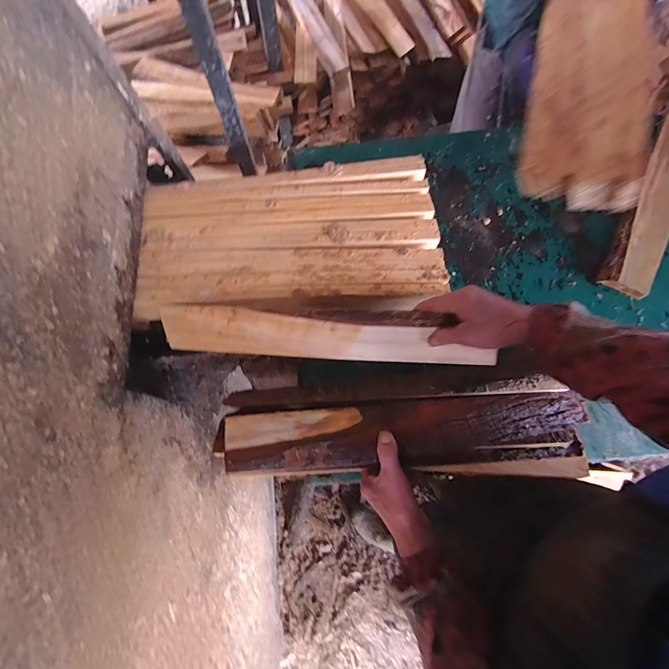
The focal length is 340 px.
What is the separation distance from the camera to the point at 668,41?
3.693 feet

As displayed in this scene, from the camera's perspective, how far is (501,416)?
0.462 meters

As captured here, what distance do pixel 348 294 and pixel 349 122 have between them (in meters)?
1.186

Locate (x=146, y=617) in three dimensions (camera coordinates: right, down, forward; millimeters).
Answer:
(-238, 358, 425)

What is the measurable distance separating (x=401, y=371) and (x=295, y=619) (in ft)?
3.458

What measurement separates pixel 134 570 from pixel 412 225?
2.050 feet

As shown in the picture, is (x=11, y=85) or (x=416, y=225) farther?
(x=416, y=225)

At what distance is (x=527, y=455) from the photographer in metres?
0.468

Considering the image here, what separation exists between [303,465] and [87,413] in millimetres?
257

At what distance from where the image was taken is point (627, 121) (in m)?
0.517

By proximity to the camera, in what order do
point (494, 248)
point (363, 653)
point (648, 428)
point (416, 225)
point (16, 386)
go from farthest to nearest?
point (363, 653) > point (494, 248) > point (416, 225) > point (648, 428) > point (16, 386)

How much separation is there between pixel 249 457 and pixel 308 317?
203 millimetres

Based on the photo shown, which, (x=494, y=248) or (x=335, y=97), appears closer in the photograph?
(x=494, y=248)

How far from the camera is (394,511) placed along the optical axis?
1.374 ft

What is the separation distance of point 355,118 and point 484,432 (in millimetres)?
1394

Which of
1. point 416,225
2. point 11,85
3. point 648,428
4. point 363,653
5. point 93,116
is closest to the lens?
point 11,85

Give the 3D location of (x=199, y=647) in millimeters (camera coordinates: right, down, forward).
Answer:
(-219, 510, 546)

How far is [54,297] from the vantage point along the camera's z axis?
13.40 inches

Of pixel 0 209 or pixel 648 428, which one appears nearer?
pixel 0 209

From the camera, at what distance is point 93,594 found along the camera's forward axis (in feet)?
1.138

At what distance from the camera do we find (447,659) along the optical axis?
0.328 meters

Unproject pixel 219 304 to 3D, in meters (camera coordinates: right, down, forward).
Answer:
(-0.169, -0.044, 0.495)

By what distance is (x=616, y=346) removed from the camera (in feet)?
1.159
